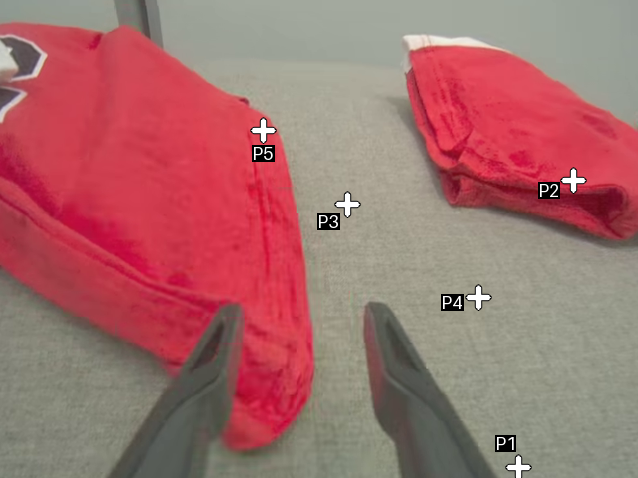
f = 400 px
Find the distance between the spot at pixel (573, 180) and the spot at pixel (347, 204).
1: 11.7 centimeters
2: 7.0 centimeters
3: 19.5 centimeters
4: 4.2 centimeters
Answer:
1
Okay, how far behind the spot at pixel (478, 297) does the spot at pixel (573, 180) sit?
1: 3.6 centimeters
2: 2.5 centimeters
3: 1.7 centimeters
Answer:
1
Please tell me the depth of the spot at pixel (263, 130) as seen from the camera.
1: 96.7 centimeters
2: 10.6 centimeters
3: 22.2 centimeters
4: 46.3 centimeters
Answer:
3
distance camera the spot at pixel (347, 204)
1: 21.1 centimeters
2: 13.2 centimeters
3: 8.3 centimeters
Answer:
1
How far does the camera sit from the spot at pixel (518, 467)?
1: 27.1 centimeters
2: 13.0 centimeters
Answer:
2
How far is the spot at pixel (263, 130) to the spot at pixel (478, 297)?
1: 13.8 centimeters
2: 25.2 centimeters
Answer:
1
